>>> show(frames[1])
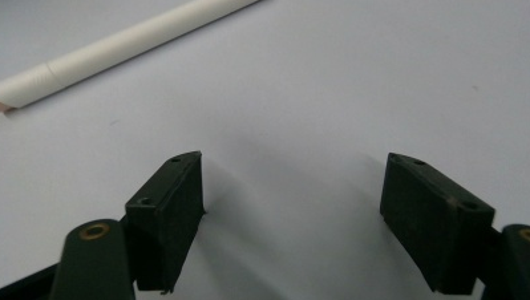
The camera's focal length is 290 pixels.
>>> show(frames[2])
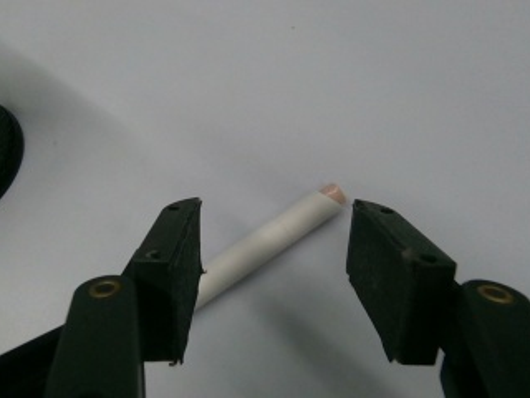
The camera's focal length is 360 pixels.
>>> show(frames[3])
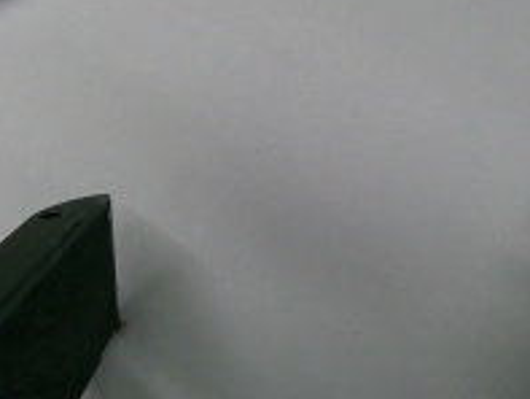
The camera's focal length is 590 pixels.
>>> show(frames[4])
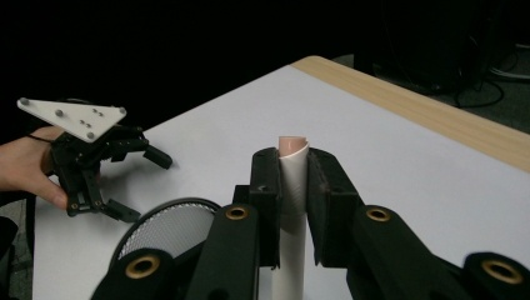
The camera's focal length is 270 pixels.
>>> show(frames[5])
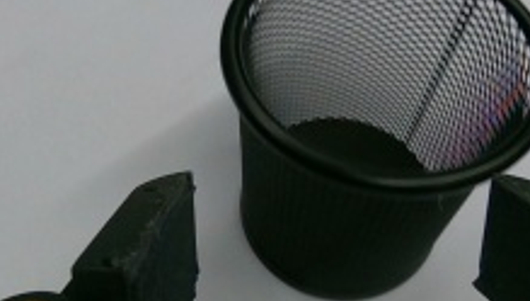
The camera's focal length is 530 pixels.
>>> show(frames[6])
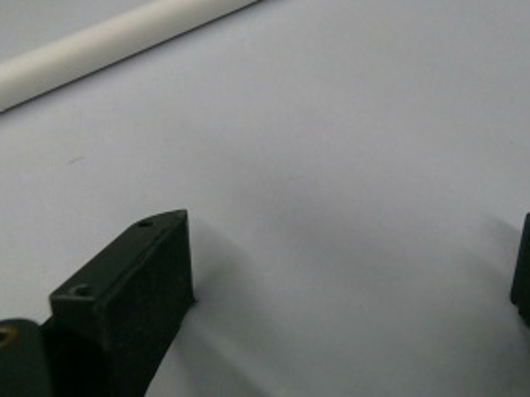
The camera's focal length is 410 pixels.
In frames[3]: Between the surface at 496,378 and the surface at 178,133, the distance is 7.5 centimetres.
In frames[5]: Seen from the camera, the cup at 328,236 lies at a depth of 16.1 centimetres.
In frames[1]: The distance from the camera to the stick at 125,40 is 13.4 centimetres.
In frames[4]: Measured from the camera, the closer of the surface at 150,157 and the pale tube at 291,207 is the pale tube at 291,207.
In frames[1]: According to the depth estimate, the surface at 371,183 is 11.2 centimetres from the camera.
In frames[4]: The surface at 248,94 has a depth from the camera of 51.6 centimetres.
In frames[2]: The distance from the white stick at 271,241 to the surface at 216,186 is 4.0 centimetres.
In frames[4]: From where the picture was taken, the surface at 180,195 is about 35.5 centimetres away.
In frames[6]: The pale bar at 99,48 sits 14.0 centimetres from the camera.
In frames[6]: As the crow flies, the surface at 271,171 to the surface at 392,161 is 3.5 centimetres.
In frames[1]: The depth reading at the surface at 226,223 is 10.4 centimetres.
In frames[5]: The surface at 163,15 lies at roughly 28.2 centimetres from the camera.
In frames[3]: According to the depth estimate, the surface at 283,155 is 11.7 centimetres from the camera.
